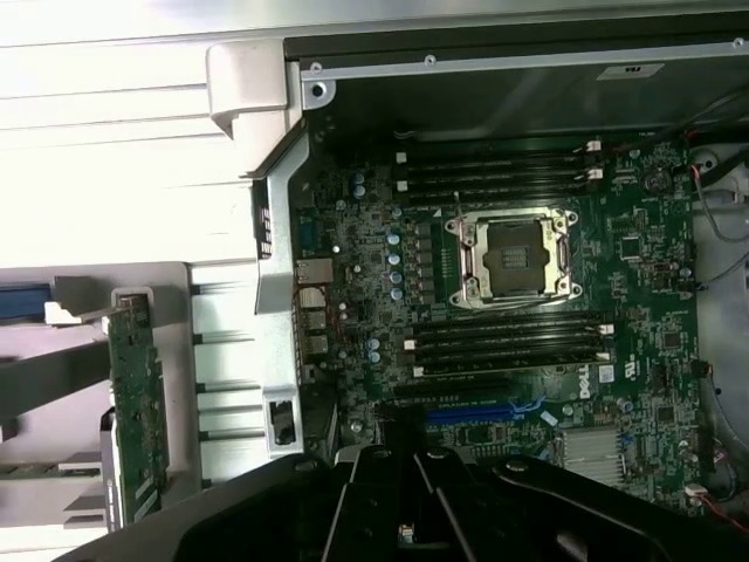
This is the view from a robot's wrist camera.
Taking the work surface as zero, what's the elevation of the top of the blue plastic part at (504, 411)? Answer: About 0.9in.
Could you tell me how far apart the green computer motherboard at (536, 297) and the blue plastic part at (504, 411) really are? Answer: About 3.5in.
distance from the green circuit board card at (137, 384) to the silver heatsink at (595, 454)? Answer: About 13.4in.
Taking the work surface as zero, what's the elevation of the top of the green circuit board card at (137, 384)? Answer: About 3.2in.
